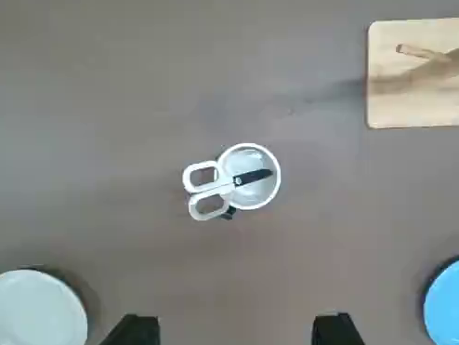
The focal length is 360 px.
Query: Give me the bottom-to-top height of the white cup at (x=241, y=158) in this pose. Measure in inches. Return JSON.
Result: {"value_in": 3.4}
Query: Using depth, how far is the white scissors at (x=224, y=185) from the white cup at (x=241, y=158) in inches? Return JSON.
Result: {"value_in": 2.8}
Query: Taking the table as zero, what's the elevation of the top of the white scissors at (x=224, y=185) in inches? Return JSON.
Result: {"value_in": 3.4}
